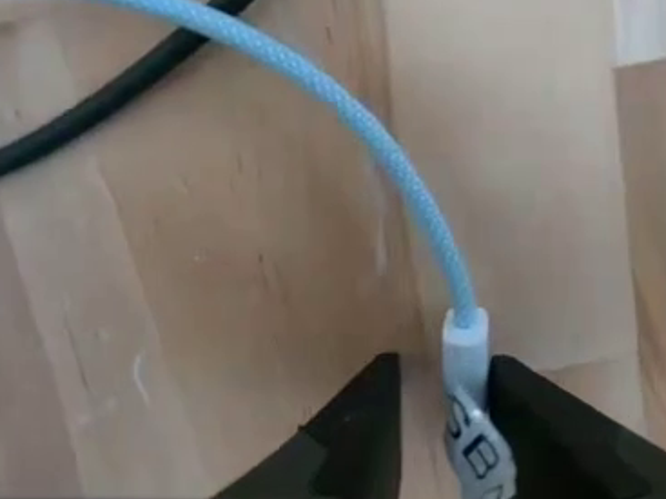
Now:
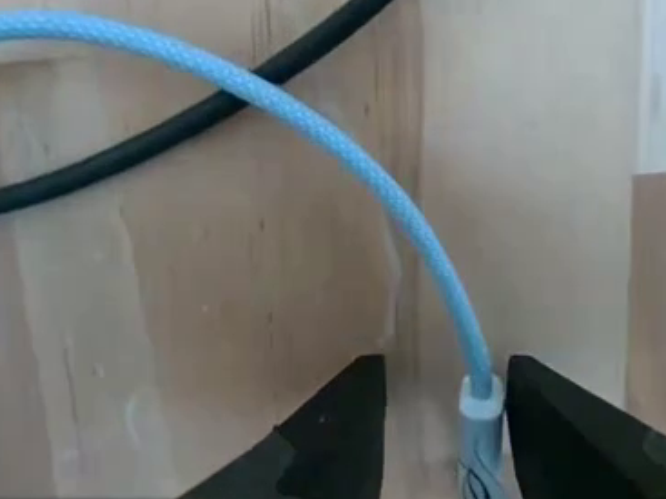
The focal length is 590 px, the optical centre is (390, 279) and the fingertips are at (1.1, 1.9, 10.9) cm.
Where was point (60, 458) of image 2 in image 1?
[76, 423]
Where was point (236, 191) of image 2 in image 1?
[211, 134]
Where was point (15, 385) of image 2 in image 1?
[22, 355]
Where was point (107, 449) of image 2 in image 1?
[121, 412]
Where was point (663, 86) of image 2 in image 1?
out of view
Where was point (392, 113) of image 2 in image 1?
[354, 32]
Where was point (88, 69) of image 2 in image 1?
[46, 29]
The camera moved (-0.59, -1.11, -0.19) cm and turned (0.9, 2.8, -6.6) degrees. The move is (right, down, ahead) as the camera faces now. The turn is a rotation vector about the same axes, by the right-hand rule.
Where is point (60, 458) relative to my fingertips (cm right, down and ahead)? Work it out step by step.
Same point in image 1: (76, 423)
Lens distortion: small
Without the rotation = (76, 423) rotated by (-0.9, -2.8, 6.6) degrees = (21, 397)
Disparity in y = 397 − 458 = -61 px
Pixels from centre = 397 − 279 = 118 px
Depth = (focal length × move down − pixels from centre × move ahead) / disparity = (590 × (-1.11) − 118 × (-0.19)) / (-61) = (-654.9 − (-22.42)) / (-61) = -632.48 / (-61) = 10.4 cm
Right of the camera = (x − centre x) × depth / focal length = (60 − 390) × 10.4 / 590 = -5.8 cm
Down from the camera = (y − centre y) × depth / focal length = (458 − 279) × 10.4 / 590 = 3.2 cm
From the fingertips = (right, down, depth) − fingertips = (-5.8, 3.2, 10.4) − (1.1, 1.9, 10.9) = (-6.9, 1.3, -0.5) cm
Would the fingertips close on that exact spot? no
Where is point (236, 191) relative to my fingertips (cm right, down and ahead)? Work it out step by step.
Same point in image 1: (211, 134)
Lens distortion: small
Without the rotation = (211, 134) rotated by (-0.9, -2.8, 6.6) degrees = (198, 120)
Disparity in y = 120 − 191 = -71 px
Pixels from centre = 120 − 279 = -159 px
Depth = (focal length × move down − pixels from centre × move ahead) / disparity = (590 × (-1.11) − (-159) × (-0.19)) / (-71) = (-654.9 − 30.21) / (-71) = -685.11 / (-71) = 9.6 cm
Right of the camera = (x − centre x) × depth / focal length = (236 − 390) × 9.6 / 590 = -2.5 cm
Down from the camera = (y − centre y) × depth / focal length = (191 − 279) × 9.6 / 590 = -1.4 cm
From the fingertips = (right, down, depth) − fingertips = (-2.5, -1.4, 9.6) − (1.1, 1.9, 10.9) = (-3.6, -3.3, -1.3) cm
Would the fingertips close on that exact spot? no
